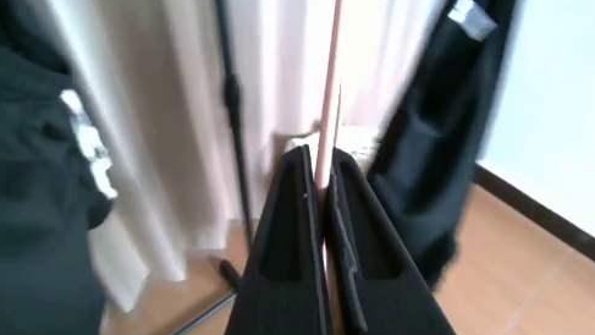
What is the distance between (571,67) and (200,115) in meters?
1.024

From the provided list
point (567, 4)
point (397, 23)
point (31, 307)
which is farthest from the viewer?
point (397, 23)

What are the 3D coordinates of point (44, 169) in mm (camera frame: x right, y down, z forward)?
(-230, 2, 357)

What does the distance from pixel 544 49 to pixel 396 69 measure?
464 mm

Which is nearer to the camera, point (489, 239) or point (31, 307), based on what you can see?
point (31, 307)

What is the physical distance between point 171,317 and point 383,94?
3.448ft

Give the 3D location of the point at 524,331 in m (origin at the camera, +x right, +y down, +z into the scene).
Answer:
(0.661, 0.480, 1.170)

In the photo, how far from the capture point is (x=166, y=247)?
1.085 m

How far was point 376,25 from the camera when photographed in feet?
4.063

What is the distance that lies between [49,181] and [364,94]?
3.959 ft

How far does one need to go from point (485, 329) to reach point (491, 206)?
19.48 inches

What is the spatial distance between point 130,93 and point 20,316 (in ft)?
1.972

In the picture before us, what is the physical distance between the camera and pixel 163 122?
900 mm

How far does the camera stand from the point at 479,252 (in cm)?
135.7

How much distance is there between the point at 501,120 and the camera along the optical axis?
54.90 inches

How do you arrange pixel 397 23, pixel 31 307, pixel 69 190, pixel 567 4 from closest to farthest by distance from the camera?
pixel 31 307
pixel 69 190
pixel 567 4
pixel 397 23

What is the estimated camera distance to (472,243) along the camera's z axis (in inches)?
54.34

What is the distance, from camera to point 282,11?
3.149 ft

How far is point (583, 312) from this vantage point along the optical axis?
1221 mm

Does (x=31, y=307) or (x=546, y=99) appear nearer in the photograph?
(x=31, y=307)

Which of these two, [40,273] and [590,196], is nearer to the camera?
[40,273]

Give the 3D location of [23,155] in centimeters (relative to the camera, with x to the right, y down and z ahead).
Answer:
(-23.1, -1.0, 33.2)

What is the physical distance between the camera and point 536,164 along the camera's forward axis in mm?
1354
